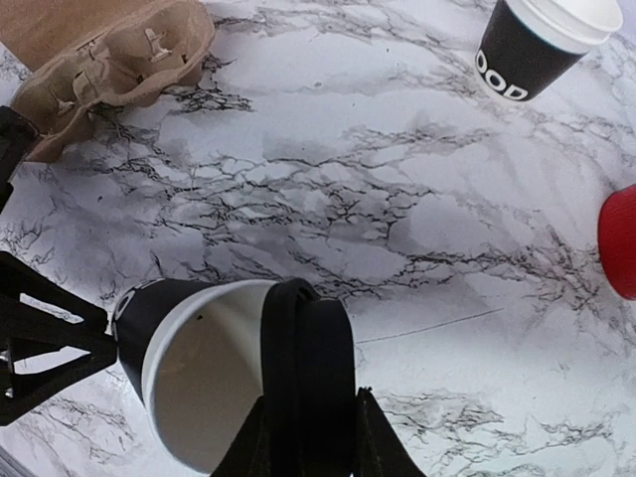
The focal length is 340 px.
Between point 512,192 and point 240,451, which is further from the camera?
point 512,192

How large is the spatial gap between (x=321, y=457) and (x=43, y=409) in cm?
28.8

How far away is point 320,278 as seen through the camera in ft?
0.749

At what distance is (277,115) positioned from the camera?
9.96 inches

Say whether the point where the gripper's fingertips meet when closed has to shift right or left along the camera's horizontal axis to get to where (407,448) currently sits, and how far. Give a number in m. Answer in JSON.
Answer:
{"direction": "right", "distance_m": 0.068}

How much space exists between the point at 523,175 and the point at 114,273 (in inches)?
13.08

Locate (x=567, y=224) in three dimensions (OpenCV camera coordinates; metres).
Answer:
(0.217, -0.010, 0.231)

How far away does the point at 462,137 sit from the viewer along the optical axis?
247mm

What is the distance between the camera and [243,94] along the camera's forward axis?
0.258 m

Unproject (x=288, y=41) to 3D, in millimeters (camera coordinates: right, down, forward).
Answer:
(-18, -170, 268)

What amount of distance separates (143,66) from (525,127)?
1.135 feet

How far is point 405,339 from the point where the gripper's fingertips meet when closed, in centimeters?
14.2

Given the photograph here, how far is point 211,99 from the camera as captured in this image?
0.258 m

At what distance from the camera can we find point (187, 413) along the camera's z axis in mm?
111

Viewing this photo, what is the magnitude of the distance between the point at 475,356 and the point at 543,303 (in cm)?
7.1

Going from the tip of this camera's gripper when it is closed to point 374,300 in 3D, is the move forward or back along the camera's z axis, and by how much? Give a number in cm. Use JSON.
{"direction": "forward", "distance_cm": 13.1}

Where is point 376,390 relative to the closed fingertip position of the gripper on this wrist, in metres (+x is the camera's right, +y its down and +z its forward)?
(0.044, 0.052, 0.119)

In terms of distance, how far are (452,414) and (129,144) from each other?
0.327 m

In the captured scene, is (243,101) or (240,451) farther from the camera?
(243,101)

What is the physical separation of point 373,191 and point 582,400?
10.05 inches

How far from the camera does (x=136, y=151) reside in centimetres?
25.1

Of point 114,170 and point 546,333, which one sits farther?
point 114,170

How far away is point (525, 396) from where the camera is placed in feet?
0.677

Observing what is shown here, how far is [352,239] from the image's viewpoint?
233mm

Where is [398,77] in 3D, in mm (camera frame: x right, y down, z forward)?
(74, -132, 258)
